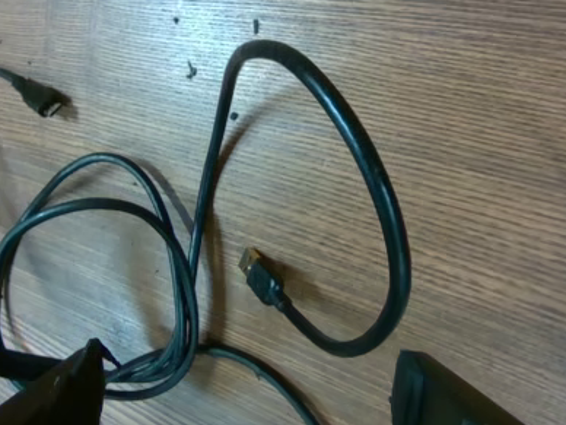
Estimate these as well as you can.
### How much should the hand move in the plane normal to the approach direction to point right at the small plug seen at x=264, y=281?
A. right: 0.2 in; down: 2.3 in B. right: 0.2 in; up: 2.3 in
A

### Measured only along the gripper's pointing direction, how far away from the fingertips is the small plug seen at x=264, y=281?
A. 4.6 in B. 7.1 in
A

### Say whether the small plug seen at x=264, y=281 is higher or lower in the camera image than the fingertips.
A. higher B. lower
A

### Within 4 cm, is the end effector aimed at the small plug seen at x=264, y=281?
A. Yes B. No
B

